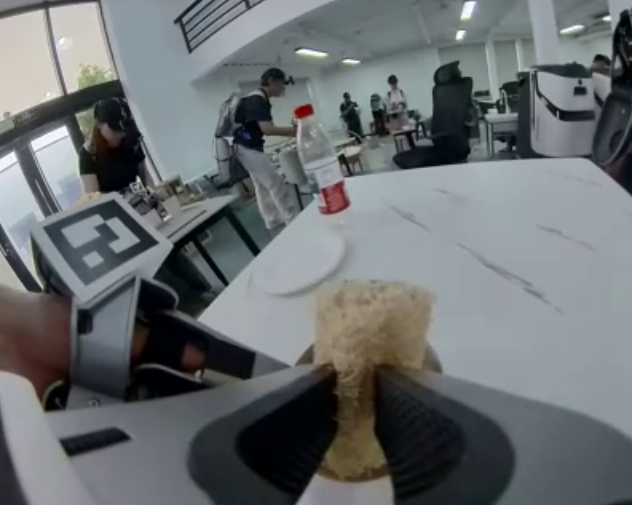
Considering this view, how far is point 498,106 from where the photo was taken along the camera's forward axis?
88.26 inches

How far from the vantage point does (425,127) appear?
2.188 meters

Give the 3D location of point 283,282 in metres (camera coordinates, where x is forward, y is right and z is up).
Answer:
(0.370, -0.050, -0.045)

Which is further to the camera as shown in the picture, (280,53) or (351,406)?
(280,53)

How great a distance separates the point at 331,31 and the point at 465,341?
4957mm

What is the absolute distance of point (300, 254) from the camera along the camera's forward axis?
426mm

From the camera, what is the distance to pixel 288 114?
481.5 cm

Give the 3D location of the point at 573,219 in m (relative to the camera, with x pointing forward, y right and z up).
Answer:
(0.227, 0.370, 0.046)

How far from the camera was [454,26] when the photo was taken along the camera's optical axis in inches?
122.11

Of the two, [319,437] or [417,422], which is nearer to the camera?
[417,422]

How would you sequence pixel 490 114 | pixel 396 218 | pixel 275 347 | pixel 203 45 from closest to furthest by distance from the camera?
pixel 275 347, pixel 396 218, pixel 490 114, pixel 203 45

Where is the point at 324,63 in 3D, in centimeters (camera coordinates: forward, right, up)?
(468.3, 4.5, 433.2)

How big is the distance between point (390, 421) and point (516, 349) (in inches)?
6.32

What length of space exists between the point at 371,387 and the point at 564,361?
0.182 meters

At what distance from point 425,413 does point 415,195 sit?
0.461 metres

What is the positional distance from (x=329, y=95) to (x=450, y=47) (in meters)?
3.083

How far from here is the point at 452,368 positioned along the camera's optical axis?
17.5 cm

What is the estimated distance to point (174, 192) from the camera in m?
2.681

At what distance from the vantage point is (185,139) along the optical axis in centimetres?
358.0

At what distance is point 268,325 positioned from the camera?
1.013 feet

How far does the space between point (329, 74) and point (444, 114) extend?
474.3cm

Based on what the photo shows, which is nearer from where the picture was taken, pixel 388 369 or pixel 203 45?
pixel 388 369

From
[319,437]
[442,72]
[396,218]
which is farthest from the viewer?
[442,72]
